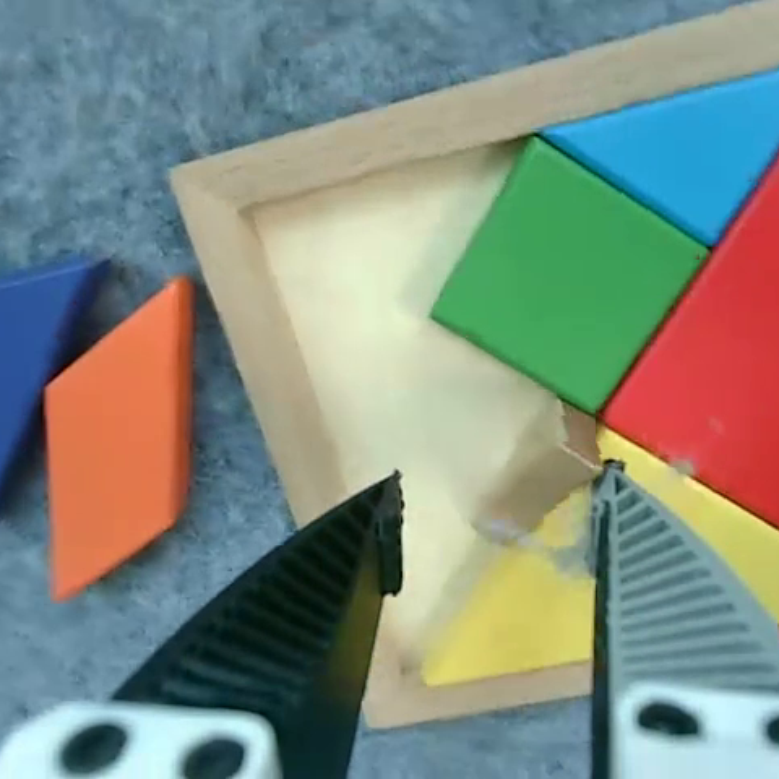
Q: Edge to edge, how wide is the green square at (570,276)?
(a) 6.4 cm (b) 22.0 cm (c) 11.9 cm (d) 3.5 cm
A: d
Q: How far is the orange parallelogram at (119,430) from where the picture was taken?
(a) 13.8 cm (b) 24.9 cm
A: a
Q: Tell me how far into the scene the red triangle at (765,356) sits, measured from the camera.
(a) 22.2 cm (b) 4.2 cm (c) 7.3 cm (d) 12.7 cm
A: d
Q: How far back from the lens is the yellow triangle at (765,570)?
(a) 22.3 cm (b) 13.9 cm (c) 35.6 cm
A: b
